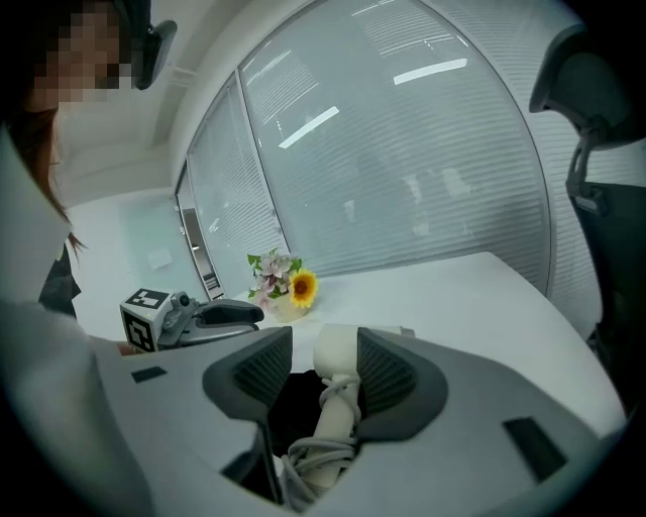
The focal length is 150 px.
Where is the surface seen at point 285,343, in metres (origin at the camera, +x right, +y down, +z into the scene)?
(-0.027, 0.065, 0.098)

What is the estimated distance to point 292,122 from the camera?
55.7 cm

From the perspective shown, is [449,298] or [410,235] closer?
[449,298]

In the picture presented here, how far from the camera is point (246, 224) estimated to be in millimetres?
887

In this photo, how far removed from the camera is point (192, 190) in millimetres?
1239

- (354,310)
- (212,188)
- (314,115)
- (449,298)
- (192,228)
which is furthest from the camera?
(192,228)

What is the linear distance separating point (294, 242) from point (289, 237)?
0.039 meters

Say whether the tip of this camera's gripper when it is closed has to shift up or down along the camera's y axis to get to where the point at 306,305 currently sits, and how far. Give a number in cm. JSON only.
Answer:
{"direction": "down", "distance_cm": 7.4}

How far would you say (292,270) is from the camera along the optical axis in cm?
40.2

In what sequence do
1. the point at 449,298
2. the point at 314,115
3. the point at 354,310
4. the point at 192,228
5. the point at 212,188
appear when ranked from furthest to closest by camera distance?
the point at 192,228 → the point at 212,188 → the point at 314,115 → the point at 354,310 → the point at 449,298

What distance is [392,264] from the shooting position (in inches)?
21.36

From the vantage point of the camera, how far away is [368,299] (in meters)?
0.390

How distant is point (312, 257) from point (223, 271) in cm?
102.8

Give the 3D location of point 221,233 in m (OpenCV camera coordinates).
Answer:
(-0.822, -0.161, 1.095)

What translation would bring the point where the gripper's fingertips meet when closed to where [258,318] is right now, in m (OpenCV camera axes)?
(-0.089, 0.045, 0.102)

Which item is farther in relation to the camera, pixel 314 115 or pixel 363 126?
pixel 314 115

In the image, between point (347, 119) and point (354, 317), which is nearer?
point (354, 317)

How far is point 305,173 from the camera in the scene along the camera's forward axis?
0.607 metres

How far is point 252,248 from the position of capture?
36.20 inches

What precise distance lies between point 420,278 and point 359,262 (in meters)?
0.256

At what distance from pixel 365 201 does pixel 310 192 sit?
242 millimetres

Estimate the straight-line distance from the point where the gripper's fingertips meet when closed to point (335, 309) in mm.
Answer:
310

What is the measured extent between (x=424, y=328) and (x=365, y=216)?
0.420m

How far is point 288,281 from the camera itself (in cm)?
38.2

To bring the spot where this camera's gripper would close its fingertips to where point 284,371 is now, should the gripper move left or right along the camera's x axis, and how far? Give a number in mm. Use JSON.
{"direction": "left", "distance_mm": 21}

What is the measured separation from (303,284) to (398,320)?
23.4cm

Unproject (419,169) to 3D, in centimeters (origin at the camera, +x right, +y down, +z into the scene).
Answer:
(31.3, -27.4, 40.6)
